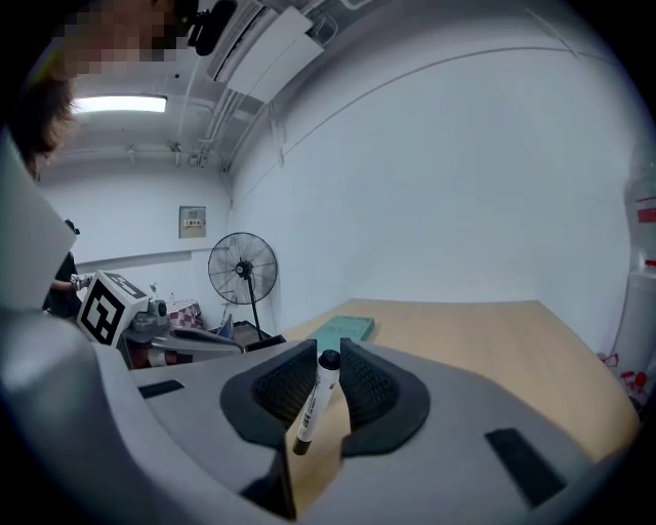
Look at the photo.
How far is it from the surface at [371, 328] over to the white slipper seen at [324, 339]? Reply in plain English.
This photo doesn't show any white slipper.
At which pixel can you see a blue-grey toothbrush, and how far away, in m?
This image doesn't seem to have a blue-grey toothbrush in it.
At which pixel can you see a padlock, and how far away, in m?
I don't see any padlock in this image.
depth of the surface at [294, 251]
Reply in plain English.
Approximately 1.33 metres.
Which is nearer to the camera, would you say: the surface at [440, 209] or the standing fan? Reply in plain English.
The surface at [440, 209], it seems.
